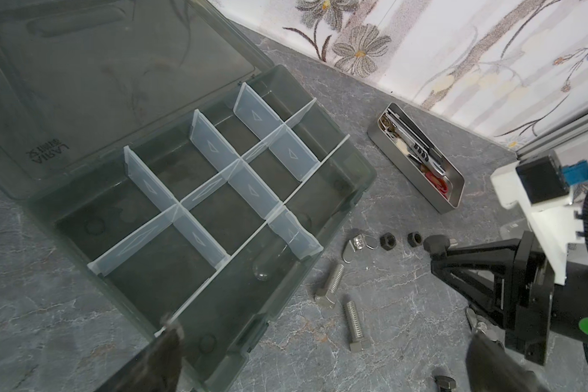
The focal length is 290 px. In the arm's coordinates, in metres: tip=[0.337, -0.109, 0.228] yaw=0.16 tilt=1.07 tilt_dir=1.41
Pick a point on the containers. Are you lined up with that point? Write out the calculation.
Containers: pixel (169, 167)
Where the gripper would land if lowered straight down: (198, 352)
Gap right in the image ≈ -0.061 m
Gap up in the image ≈ 0.162 m
Image right, in the arm's axes = (cos(yaw), sin(yaw)) = (cos(0.16), sin(0.16)) = (0.987, 0.159)
Image up, in the arm's axes = (-sin(yaw), cos(yaw)) = (-0.159, 0.987)
Move = gap right × image right + gap up × image up = -0.061 × (0.987, 0.159) + 0.162 × (-0.159, 0.987) = (-0.086, 0.150) m
Goal = tip + move = (0.337, -0.109) + (-0.086, 0.150) = (0.251, 0.041) m
Distance to move = √((-0.086)² + 0.150²) = 0.173 m
Lined up (within 0.02 m)? 0.173 ≥ 0.02, so no
